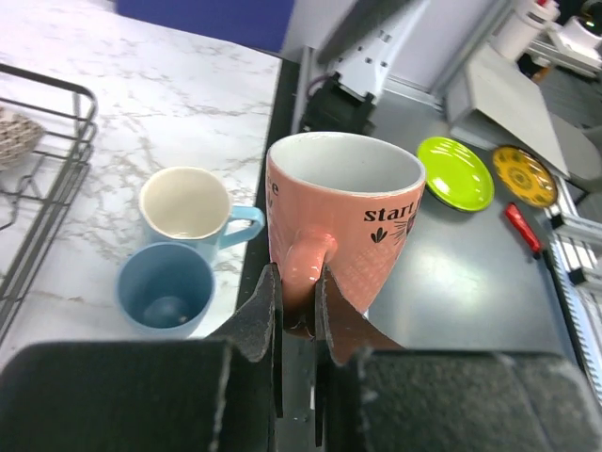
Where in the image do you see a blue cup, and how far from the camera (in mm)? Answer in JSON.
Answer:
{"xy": [165, 287], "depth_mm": 376}

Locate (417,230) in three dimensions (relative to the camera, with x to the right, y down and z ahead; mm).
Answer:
(169, 4, 564)

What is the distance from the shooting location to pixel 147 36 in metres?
0.603

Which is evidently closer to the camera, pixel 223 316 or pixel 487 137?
pixel 223 316

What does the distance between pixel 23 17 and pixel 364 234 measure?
26.41 inches

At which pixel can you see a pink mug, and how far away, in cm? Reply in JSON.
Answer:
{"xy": [343, 217], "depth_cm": 13.5}

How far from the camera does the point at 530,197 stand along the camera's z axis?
0.680 meters

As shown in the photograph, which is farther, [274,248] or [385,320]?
[385,320]

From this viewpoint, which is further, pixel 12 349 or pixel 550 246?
pixel 550 246

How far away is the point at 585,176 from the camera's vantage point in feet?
4.985

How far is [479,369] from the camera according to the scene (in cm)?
3.3

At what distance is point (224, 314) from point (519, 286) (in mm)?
454

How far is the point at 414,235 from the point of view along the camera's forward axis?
0.556 m

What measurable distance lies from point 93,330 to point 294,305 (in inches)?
12.66

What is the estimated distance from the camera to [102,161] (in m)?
0.458

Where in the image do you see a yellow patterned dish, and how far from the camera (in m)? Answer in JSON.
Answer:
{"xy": [526, 173], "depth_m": 0.713}

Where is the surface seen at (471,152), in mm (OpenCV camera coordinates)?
(301, -137, 668)

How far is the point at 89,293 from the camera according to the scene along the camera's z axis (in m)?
0.375

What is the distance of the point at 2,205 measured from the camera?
39.2 cm

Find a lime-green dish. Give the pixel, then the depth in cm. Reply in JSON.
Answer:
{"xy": [453, 171], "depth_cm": 64.6}

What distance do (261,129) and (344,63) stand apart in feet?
0.621
